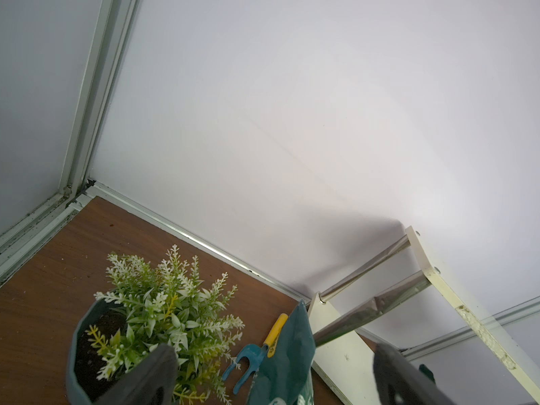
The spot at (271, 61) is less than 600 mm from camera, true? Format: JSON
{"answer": true}
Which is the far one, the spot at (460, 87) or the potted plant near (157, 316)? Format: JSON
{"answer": "spot at (460, 87)"}
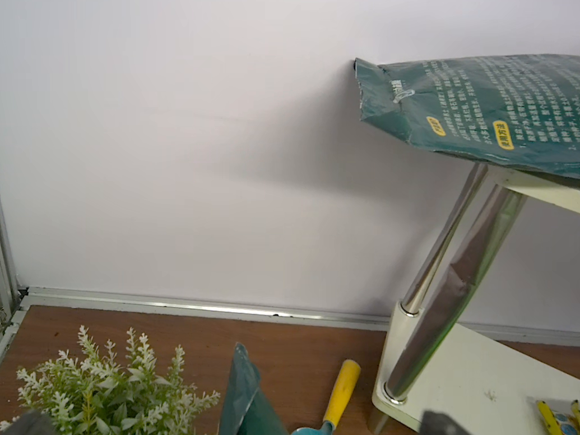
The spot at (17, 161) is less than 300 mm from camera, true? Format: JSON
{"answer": false}
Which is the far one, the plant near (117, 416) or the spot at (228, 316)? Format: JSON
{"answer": "spot at (228, 316)"}
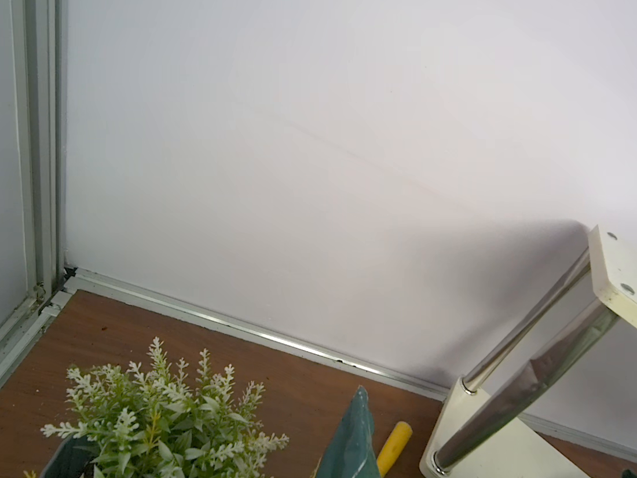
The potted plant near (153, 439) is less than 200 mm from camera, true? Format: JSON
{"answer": false}
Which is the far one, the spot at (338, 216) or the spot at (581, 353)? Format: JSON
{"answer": "spot at (338, 216)"}
